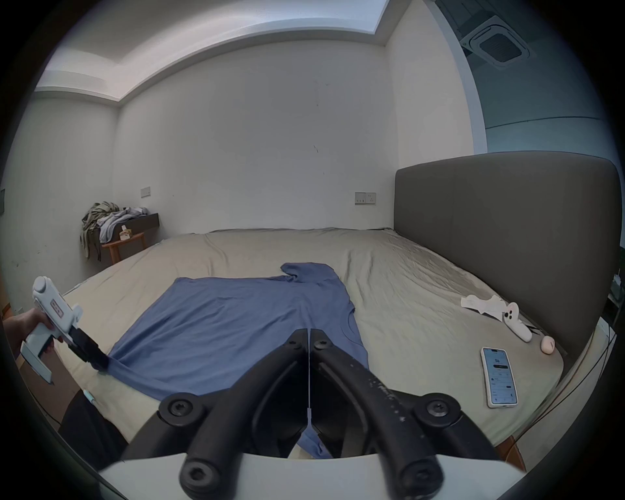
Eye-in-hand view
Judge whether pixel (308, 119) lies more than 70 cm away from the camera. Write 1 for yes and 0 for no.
1

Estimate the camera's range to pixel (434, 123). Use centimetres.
About 75.9 cm.

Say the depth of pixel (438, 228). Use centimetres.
Roughly 80.8 cm from the viewpoint.

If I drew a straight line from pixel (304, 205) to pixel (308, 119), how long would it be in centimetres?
About 71.6 cm apart.

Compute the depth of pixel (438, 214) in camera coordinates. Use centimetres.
I'd estimate 80.2 cm.

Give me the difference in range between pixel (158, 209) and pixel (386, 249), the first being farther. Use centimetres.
It's 48.4 cm farther away.

